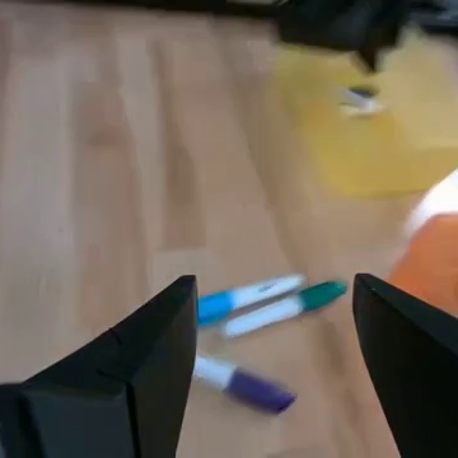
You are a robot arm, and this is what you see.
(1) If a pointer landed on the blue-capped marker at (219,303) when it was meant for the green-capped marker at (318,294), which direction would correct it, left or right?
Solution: Right.
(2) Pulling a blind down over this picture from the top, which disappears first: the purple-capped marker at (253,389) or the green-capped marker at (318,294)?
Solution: The green-capped marker.
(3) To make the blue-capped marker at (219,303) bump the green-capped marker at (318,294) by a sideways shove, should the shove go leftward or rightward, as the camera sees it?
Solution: Rightward.
